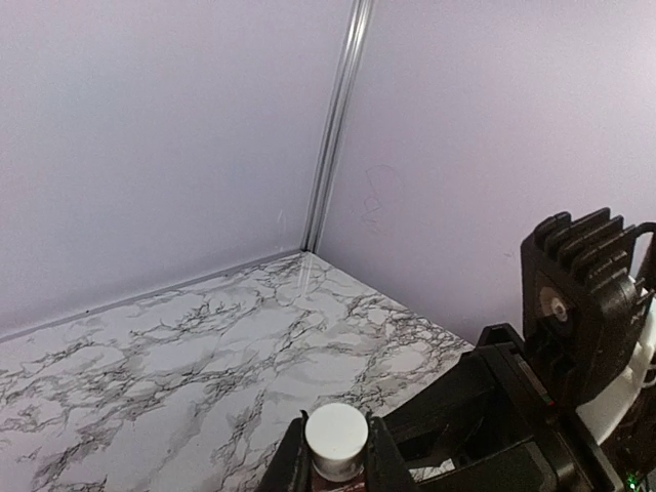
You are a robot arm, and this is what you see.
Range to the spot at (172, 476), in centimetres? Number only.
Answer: 27.9
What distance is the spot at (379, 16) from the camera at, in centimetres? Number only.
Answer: 63.4
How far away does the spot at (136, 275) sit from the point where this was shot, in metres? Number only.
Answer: 0.542
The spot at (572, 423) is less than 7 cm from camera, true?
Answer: nope
